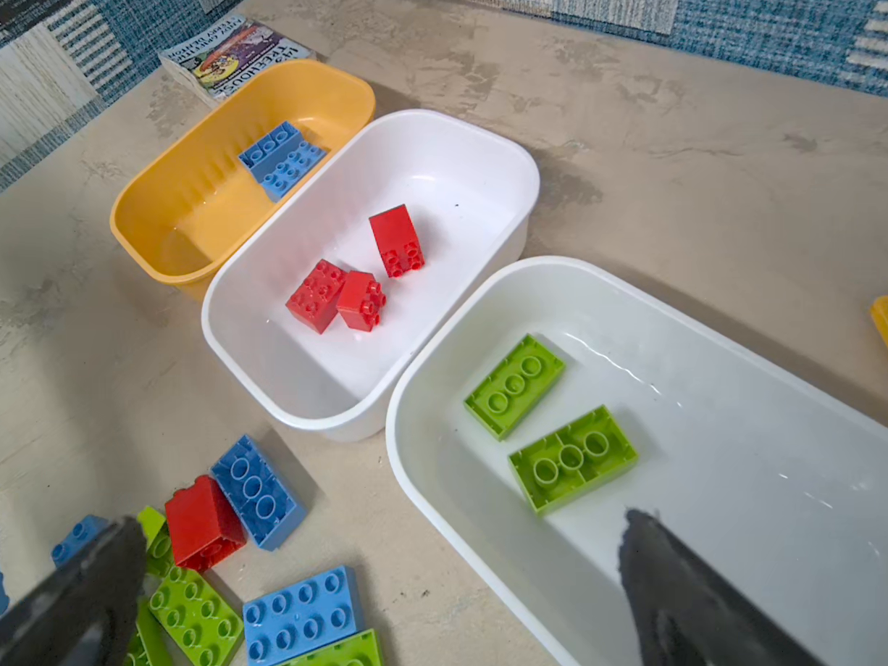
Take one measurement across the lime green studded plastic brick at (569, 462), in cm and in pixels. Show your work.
True span ~ 6.5 cm
Edges: (522, 488), (622, 433)
Span in the image = sqrt((622 - 522)**2 + (488 - 433)**2) = 114 px
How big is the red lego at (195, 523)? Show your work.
True span ~ 4.9 cm
Edges: (175, 492), (220, 560)
Span in the image = sqrt((220 - 175)**2 + (560 - 492)**2) = 82 px
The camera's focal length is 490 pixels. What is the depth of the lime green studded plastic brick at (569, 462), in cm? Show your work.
Distance = focal length * true span / span in the image = 490 * 6.5 / 114 = 27.9 cm
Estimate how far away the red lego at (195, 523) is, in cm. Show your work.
Distance = focal length * true span / span in the image = 490 * 4.9 / 82 = 29.3 cm
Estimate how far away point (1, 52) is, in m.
0.64
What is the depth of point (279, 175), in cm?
47.6
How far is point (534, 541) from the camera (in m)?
0.28
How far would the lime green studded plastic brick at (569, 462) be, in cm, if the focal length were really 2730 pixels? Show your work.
Distance = focal length * true span / span in the image = 2730 * 6.5 / 114 = 155.7 cm
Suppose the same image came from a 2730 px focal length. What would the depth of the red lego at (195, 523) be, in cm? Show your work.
Distance = focal length * true span / span in the image = 2730 * 4.9 / 82 = 163.1 cm
